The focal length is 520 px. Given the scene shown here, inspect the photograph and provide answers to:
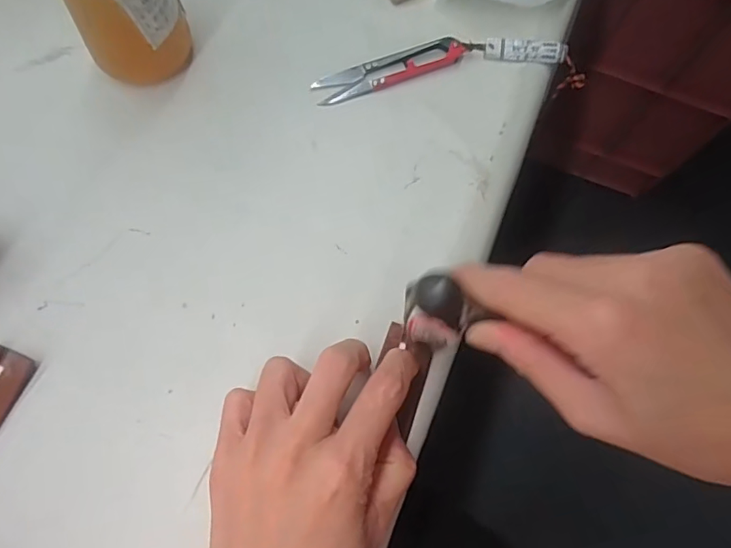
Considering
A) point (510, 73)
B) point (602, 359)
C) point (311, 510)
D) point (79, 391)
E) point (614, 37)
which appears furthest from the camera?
point (614, 37)

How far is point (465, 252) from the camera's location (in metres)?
0.311

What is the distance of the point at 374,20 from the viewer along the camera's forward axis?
1.238ft

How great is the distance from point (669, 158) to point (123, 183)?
40.17 inches

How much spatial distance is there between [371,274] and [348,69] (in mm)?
155

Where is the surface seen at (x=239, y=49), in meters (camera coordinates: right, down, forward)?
(-0.089, -0.159, 0.366)

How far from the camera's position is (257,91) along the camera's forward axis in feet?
1.165

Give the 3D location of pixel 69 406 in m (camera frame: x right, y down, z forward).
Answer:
(-0.161, 0.072, 0.281)

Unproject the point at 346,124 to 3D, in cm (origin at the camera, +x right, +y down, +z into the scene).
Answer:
(-1.3, -10.0, 34.5)

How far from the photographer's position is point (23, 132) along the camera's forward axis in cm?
34.2

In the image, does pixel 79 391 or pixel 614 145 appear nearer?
pixel 79 391

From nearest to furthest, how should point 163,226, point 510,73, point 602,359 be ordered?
point 602,359
point 163,226
point 510,73

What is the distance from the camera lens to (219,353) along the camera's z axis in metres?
0.290

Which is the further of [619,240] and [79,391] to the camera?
[619,240]

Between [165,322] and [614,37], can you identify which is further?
[614,37]

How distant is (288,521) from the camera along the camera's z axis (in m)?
0.216

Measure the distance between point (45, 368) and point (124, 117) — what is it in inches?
6.61

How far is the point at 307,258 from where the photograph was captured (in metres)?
0.314

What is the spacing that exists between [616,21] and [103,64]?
2.576 ft

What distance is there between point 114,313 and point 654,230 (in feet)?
6.004

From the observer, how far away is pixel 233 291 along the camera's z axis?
0.305 meters

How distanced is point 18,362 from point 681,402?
32.1cm

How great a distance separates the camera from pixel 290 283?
30.8cm
